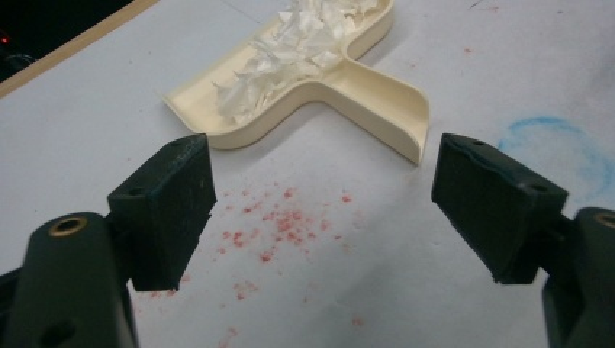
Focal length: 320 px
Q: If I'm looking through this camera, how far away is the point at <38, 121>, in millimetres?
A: 279 mm.
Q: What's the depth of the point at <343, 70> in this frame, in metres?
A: Maybe 0.202 m.
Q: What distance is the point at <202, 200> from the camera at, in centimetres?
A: I'd estimate 10.0 cm.
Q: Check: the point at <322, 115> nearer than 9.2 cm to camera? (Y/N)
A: N
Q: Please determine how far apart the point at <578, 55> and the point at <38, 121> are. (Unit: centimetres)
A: That's roughly 40.6 cm.
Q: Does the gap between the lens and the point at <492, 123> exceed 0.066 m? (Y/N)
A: Y
